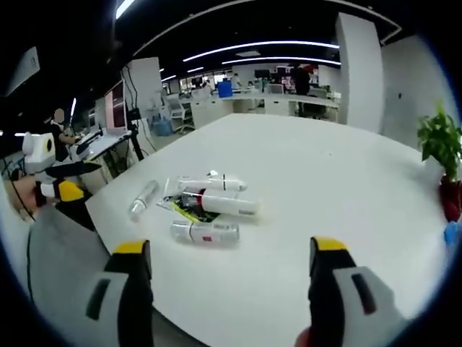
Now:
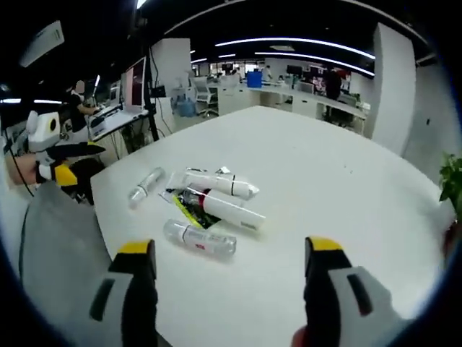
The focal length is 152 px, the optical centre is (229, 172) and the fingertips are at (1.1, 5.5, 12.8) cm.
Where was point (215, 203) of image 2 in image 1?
[212, 200]
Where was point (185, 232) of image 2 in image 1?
[191, 228]
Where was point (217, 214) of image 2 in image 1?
[216, 209]
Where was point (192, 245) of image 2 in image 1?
[199, 239]
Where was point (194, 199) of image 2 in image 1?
[192, 201]
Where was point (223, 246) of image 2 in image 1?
[228, 234]
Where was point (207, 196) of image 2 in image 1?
[204, 196]
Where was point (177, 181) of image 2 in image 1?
[173, 188]
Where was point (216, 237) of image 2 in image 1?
[219, 227]
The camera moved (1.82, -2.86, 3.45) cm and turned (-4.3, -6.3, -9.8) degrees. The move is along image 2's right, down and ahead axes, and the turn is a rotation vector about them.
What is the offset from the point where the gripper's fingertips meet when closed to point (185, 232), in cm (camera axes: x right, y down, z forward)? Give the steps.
Same point in image 1: (191, 228)
Lens distortion: too large to triangulate
Depth ≈ 22.1 cm
Right of the camera ≈ -7.0 cm
Down from the camera ≈ 9.5 cm
Offset = (right, down, depth) - fingertips = (-7.0, 9.5, 22.1) - (1.1, 5.5, 12.8) = (-8.1, 4.0, 9.3) cm
Between the fingers? no
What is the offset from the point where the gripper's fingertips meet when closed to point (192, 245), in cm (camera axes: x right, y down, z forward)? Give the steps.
Same point in image 1: (199, 239)
Lens distortion: too large to triangulate
Depth ≈ 21.8 cm
Right of the camera ≈ -6.0 cm
Down from the camera ≈ 11.7 cm
Offset = (right, down, depth) - fingertips = (-6.0, 11.7, 21.8) - (1.1, 5.5, 12.8) = (-7.1, 6.2, 9.0) cm
Between the fingers? no
